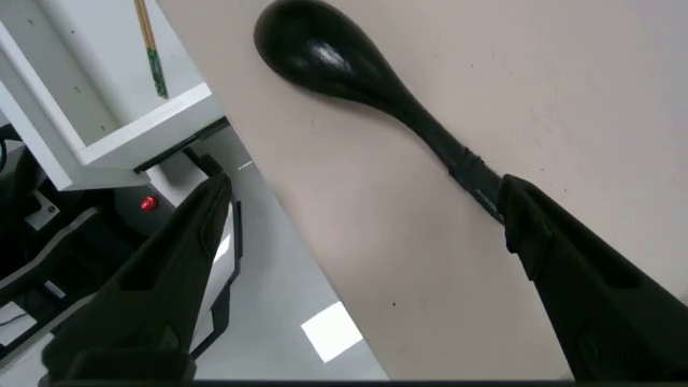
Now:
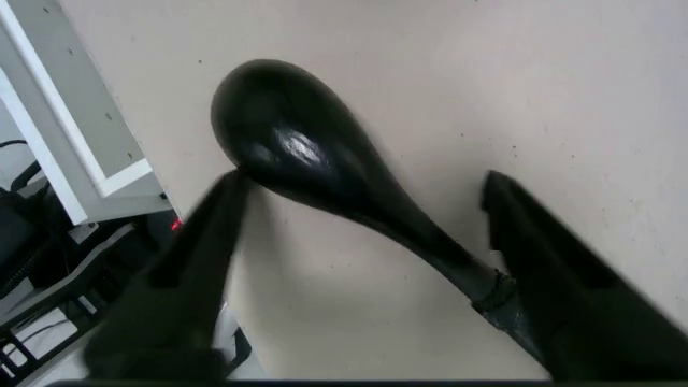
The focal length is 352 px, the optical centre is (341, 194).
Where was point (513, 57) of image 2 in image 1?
[468, 2]
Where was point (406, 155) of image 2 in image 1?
[398, 70]
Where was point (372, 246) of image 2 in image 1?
[376, 136]
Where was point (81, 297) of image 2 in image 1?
[47, 282]
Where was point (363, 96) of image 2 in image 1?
[366, 26]
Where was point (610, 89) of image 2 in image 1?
[532, 26]
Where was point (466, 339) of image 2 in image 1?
[443, 203]
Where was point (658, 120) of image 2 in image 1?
[563, 49]
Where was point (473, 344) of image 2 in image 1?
[448, 206]
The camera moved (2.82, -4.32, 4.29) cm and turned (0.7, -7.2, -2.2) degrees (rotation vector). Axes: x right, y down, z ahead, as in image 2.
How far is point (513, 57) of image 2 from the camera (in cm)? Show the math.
In image 1: (468, 2)
Lens distortion: small
With the camera's turn undone = (468, 2) rotated by (-0.7, 7.2, 2.2) degrees = (527, 3)
Shift in y = 3 - 57 = -54 px
Pixels from centre = 3 - 194 = -191 px
Depth = (focal length * move down - pixels from centre * move ahead) / shift = (352 * (-4.32) - (-191) * 4.29) / (-54) = (-1520.64 - (-819.39)) / (-54) = -701.25 / (-54) = 13.0 cm
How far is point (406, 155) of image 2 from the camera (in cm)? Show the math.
In image 1: (398, 70)
Lens distortion: small
With the camera's turn undone = (398, 70) rotated by (-0.7, 7.2, 2.2) degrees = (449, 74)
Shift in y = 74 - 155 = -81 px
Pixels from centre = 74 - 194 = -120 px
Depth = (focal length * move down - pixels from centre * move ahead) / shift = (352 * (-4.32) - (-120) * 4.29) / (-81) = (-1520.64 - (-514.8)) / (-81) = -1005.84 / (-81) = 12.4 cm
